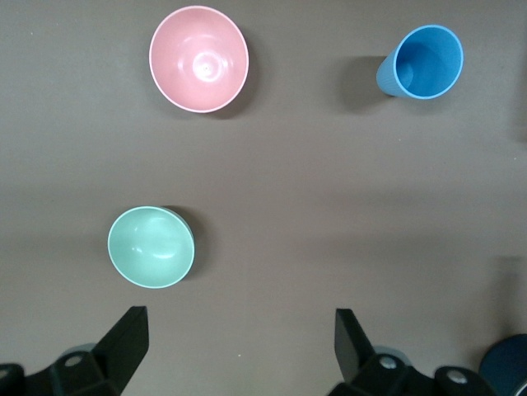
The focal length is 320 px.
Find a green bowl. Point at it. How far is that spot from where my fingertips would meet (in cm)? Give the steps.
Where the fingertips would meet: at (244, 315), depth ~ 16.4 cm
Green bowl: at (151, 241), depth ~ 54.0 cm
Forward = object depth - fingertip depth = 54.0 - 16.4 = 37.6 cm
Right of the fingertips ~ -18.4 cm
Down from the fingertips ~ 1.2 cm
Total distance = sqrt(forward**2 + right**2 + down**2) = sqrt(37.6**2 + (-18.4)**2 + 1.2**2) = 41.9 cm
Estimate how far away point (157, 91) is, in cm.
49.3
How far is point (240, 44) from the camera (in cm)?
43.7
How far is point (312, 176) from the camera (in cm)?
51.6
